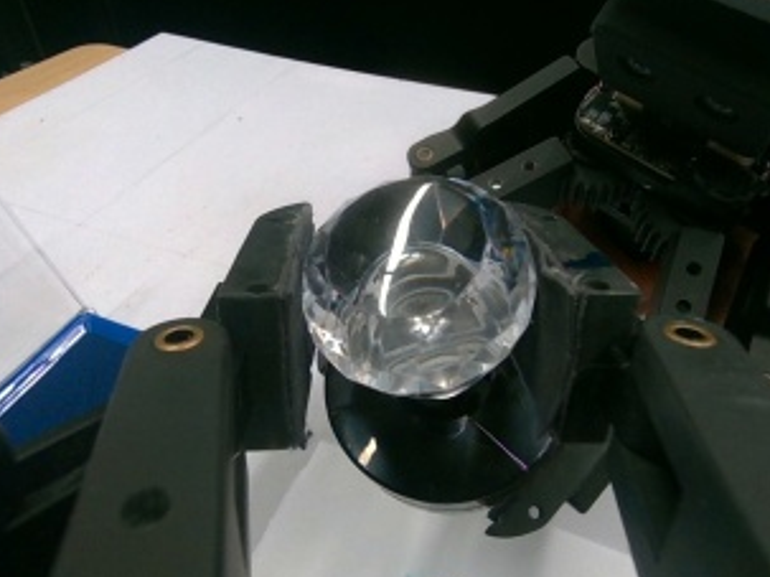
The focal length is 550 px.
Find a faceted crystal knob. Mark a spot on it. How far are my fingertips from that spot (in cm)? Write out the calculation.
Where the fingertips would meet: pixel (401, 264), depth ≈ 10.8 cm
Faceted crystal knob: pixel (418, 263), depth ≈ 8.5 cm
Forward = object depth - fingertip depth = 8.5 - 10.8 = -2.3 cm
Right of the fingertips ≈ 0.2 cm
Down from the fingertips ≈ 0.1 cm
Total distance = √(forward² + right² + down²) = √((-2.3)² + 0.2² + 0.1²) = 2.3 cm
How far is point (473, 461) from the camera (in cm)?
11.7
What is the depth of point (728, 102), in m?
0.112
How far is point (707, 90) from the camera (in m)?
0.112
